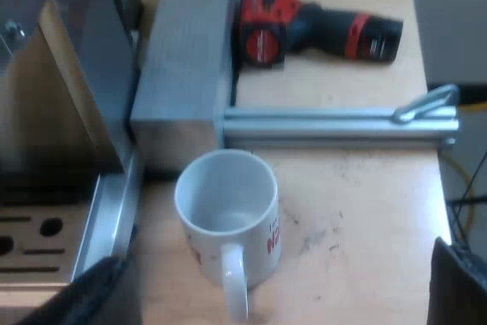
What's your best estimate of how long the white mug at (228,215) is? Reply in plain English. -> Somewhere around 0.122 m.
How wide is the white mug at (228,215), for grasping purposes? Reply in plain English. -> 0.073 m, roughly.
camera to the white mug at (228,215) distance pls
Reply in plain English. -> About 0.478 m.
